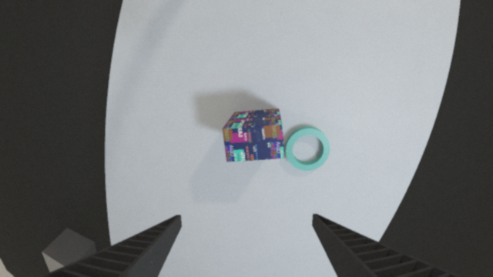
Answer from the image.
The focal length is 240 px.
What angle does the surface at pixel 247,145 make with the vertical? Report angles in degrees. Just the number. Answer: 90
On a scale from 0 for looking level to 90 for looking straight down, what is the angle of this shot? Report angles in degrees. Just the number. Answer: 72
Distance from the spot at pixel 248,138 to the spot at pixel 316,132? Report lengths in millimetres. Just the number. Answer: 200
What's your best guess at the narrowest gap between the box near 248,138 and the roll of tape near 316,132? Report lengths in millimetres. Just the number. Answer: 19
